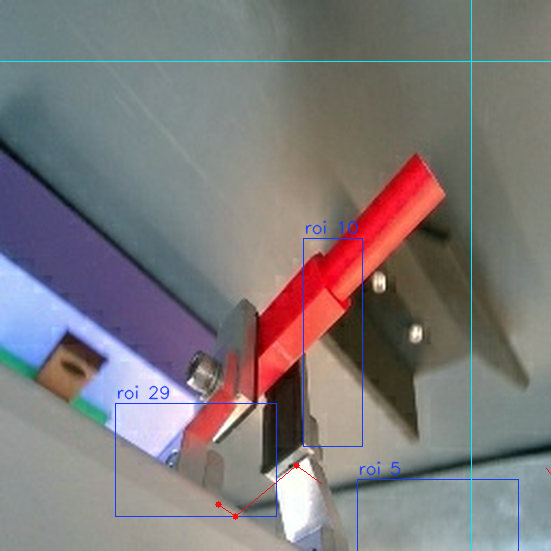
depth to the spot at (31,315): 235 millimetres
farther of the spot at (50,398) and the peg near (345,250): the peg near (345,250)
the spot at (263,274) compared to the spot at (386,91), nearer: the spot at (386,91)
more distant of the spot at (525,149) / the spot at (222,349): the spot at (525,149)
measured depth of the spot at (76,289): 227 millimetres
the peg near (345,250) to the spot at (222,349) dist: 57 millimetres
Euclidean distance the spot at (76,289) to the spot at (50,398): 194 millimetres
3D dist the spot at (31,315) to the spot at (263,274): 166 millimetres
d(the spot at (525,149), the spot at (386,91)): 78 millimetres
